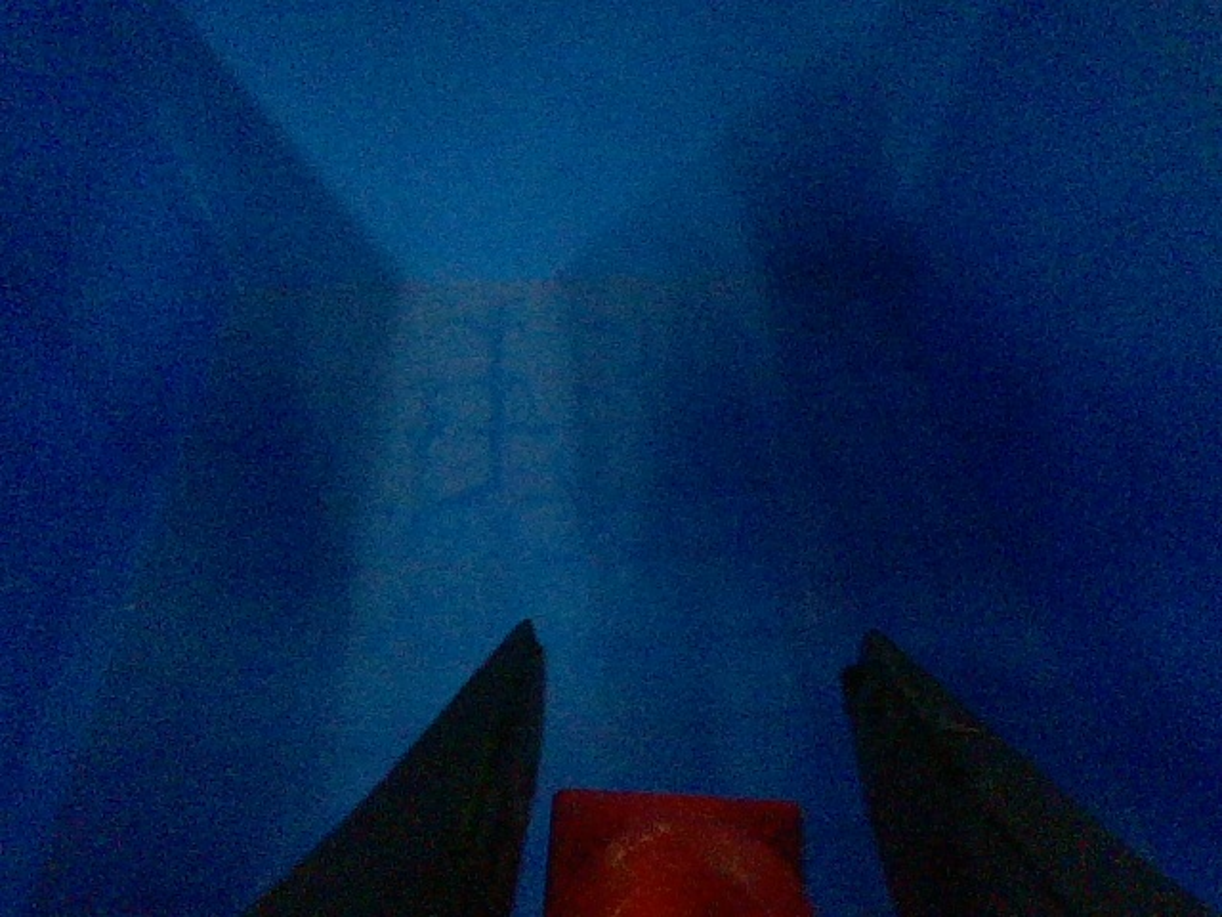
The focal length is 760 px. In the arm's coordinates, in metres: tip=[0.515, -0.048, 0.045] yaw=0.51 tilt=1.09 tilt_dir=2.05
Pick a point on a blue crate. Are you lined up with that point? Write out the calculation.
Blue crate: pixel (571, 285)
Going straight down, the gripper lands at: (626, 809)
Error right in the picture ≈ -0.030 m
Error up in the picture ≈ 0.231 m
Picture right, in the arm's axes = (cos(yaw), sin(yaw)) = (cos(0.51), sin(0.51)) = (0.873, 0.488)
Picture up, in the arm's axes = (-sin(yaw), cos(yaw)) = (-0.488, 0.873)
Move = error right × picture right + error up × picture up = -0.030 × (0.873, 0.488) + 0.231 × (-0.488, 0.873) = (-0.139, 0.187) m
New position = tip + move = (0.515, -0.048) + (-0.139, 0.187) = (0.376, 0.139) m
Length of the move = √((-0.139)² + 0.187²) = 0.233 m
Lined up (within 0.02 m)? 0.233 ≥ 0.02, so no
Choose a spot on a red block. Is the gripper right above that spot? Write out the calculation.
Red block: pixel (673, 853)
Going straight down, the gripper lands at: (626, 809)
Error right in the picture ≈ -0.004 m
Error up in the picture ≈ -0.026 m
Picture right, in the arm's axes = (cos(yaw), sin(yaw)) = (cos(0.51), sin(0.51)) = (0.873, 0.488)
Picture up, in the arm's axes = (-sin(yaw), cos(yaw)) = (-0.488, 0.873)
Move = error right × picture right + error up × picture up = -0.004 × (0.873, 0.488) + (-0.026) × (-0.488, 0.873) = (0.009, -0.025) m
New position = tip + move = (0.515, -0.048) + (0.009, -0.025) = (0.524, -0.073) m
Length of the move = √(0.009² + (-0.025)²) = 0.027 m
Lined up (within 0.02 m)? 0.027 ≥ 0.02, so no
